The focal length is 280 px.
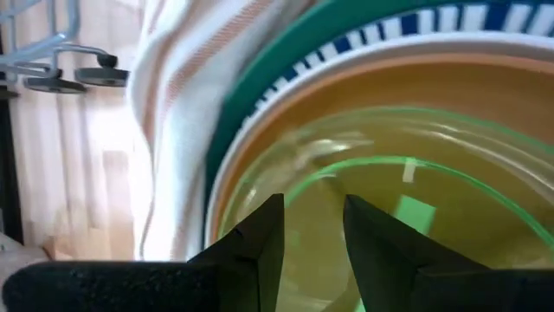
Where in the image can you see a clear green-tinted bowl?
(415,186)

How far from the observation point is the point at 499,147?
0.317 ft

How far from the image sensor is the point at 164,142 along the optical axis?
0.438ft

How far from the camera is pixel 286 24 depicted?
0.139 metres

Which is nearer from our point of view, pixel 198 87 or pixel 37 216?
pixel 198 87

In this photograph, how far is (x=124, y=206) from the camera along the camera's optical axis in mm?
264

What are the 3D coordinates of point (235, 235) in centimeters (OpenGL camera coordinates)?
(-1.1, -1.9, -7.1)

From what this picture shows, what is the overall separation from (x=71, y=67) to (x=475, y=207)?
364 mm

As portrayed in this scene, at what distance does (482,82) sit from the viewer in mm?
92

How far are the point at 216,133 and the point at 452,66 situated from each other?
100 mm

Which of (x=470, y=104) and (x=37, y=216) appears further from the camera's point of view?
(x=37, y=216)

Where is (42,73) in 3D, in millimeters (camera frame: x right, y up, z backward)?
(-219, 79, -256)

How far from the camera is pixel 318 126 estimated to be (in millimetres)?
121

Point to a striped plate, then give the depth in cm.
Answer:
[485, 22], 9.0 cm

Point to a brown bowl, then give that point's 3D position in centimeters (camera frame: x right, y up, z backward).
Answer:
(363, 82), at (3.3, 3.0, -10.9)

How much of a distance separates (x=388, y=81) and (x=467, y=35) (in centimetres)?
2.8

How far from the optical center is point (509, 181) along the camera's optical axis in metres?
0.096

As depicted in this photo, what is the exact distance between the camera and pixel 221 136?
0.449 feet

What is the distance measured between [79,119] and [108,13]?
0.115m

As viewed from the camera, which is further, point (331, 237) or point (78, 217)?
point (78, 217)
